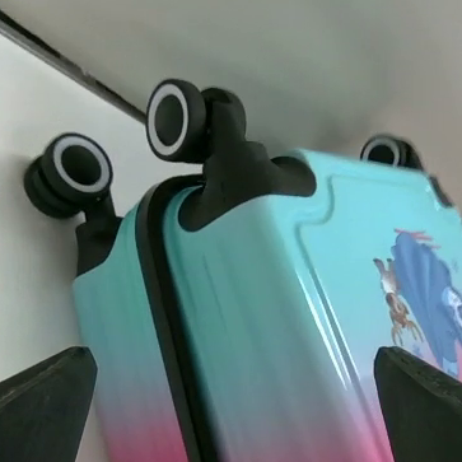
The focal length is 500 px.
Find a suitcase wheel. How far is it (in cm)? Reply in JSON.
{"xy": [68, 178], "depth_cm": 37.1}
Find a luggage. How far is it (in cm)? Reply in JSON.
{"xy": [241, 301], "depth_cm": 29.5}
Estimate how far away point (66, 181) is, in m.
0.369
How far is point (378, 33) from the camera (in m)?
0.470
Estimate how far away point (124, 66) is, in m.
0.478
